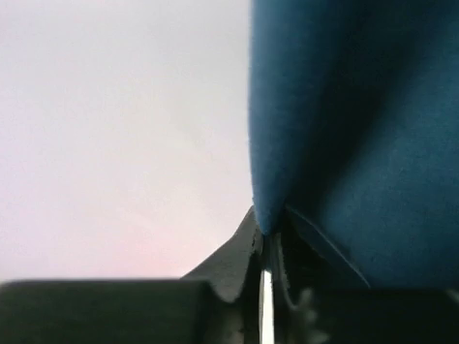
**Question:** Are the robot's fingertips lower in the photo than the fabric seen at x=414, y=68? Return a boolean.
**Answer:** True

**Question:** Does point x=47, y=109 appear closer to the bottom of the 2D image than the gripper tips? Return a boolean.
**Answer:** False

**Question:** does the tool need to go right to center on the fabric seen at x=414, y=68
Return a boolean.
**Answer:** True

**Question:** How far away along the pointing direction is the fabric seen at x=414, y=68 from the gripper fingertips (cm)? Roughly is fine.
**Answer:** 5

